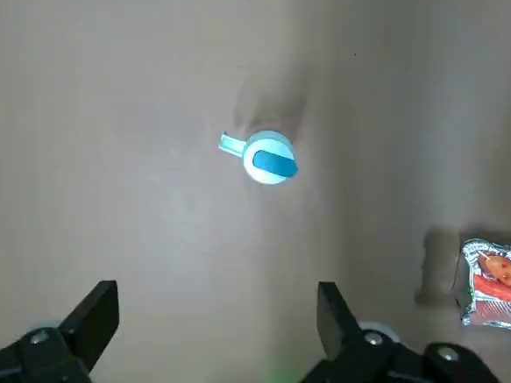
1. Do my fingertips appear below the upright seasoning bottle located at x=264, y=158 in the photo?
Yes.
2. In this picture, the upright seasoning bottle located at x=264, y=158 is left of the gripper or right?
Right.
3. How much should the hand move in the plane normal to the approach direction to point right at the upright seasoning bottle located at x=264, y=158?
Right: 1.4 inches / up: 1.7 inches.
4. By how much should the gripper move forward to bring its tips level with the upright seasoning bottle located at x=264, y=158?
9.8 inches.
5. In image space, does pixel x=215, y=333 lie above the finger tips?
No.
